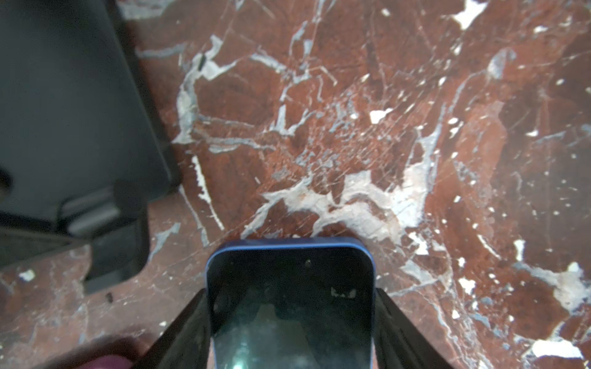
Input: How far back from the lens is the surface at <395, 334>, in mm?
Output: The depth is 65 mm.
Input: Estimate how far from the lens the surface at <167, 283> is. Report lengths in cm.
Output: Maybe 9.7 cm.
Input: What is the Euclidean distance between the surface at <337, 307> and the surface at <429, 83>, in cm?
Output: Close to 9.3 cm.
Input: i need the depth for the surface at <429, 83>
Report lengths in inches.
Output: Maybe 3.4 in.
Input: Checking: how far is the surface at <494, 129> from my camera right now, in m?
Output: 0.088 m or so.
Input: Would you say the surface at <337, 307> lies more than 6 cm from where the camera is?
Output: yes
